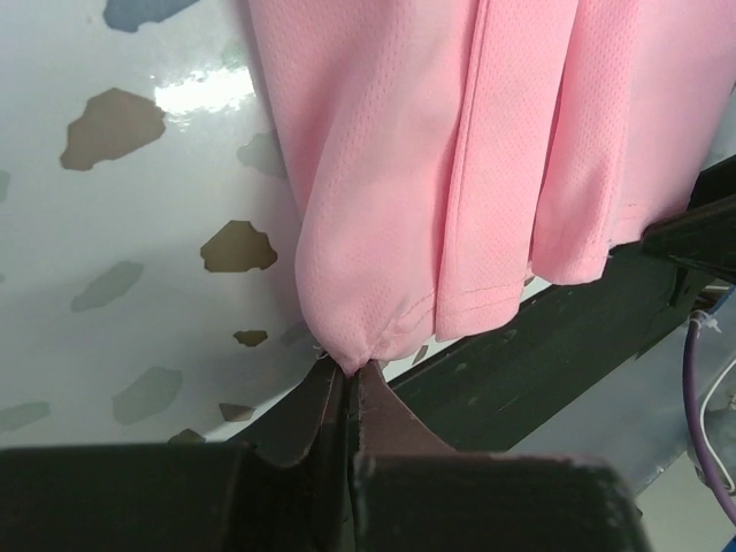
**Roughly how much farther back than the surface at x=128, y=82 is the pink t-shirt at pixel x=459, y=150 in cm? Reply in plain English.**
About 4.1 centimetres further away.

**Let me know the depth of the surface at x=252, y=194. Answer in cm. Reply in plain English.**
I'd say 10.8 centimetres.

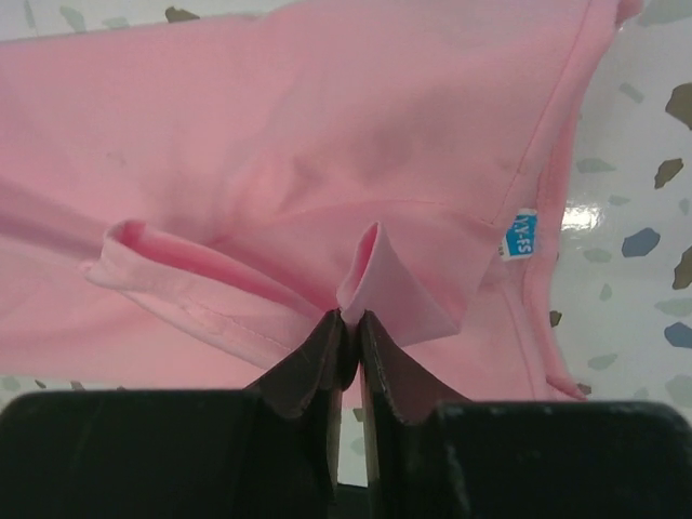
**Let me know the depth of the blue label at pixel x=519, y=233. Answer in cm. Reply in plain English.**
I'd say 19.6 centimetres.

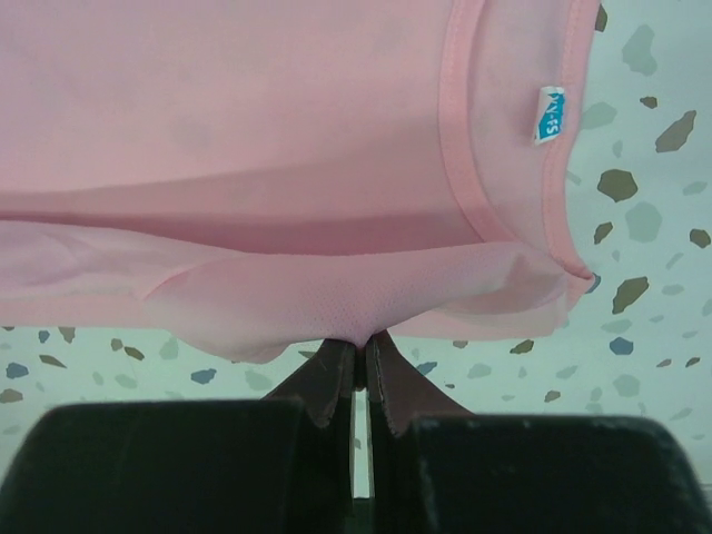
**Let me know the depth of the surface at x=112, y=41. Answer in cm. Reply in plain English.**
I'd say 21.0 centimetres.

